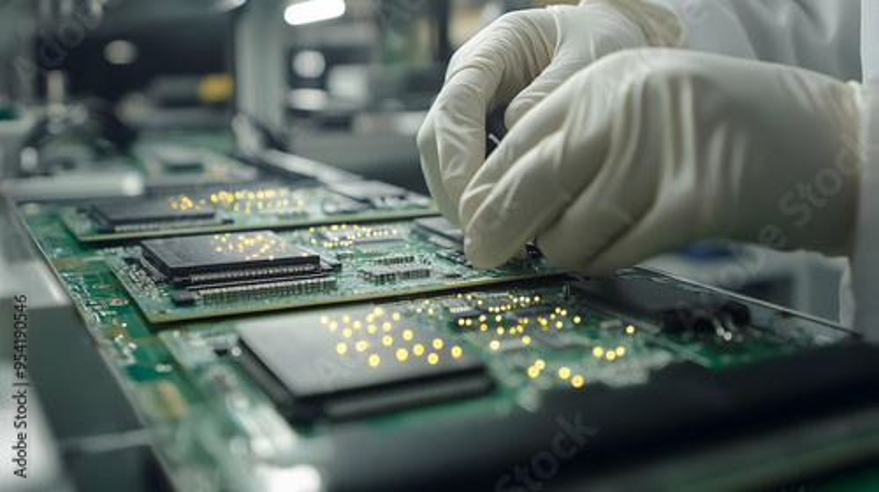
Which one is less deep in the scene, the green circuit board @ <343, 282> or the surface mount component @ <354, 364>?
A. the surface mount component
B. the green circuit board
A. the surface mount component
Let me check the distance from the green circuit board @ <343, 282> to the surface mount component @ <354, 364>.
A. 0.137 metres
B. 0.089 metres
A. 0.137 metres
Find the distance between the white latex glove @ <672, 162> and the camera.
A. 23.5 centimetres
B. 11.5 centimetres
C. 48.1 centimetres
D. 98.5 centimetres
C. 48.1 centimetres
